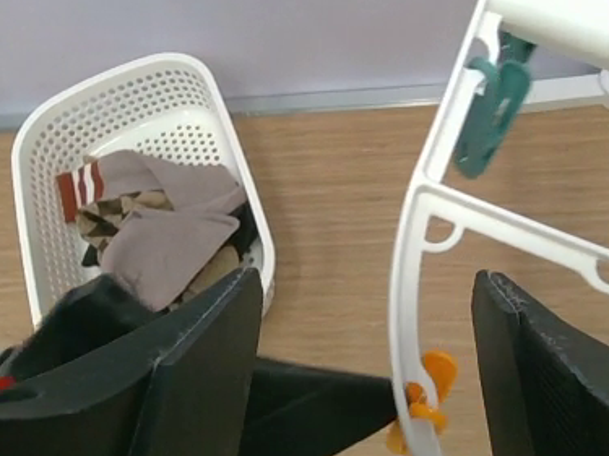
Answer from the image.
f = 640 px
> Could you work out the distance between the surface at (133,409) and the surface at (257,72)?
721 mm
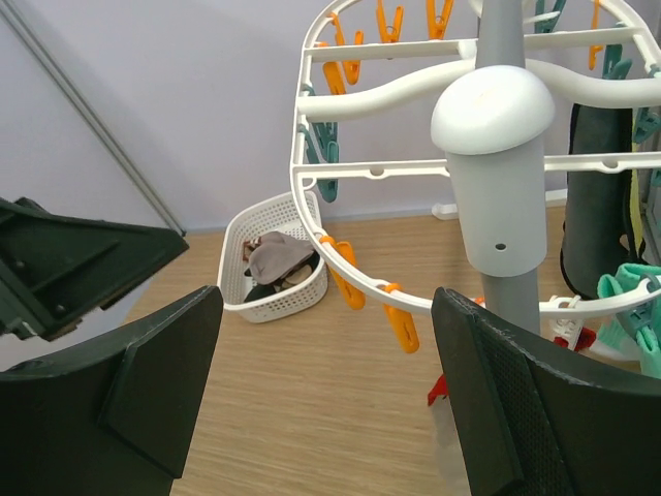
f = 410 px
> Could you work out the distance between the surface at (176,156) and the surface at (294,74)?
442 mm
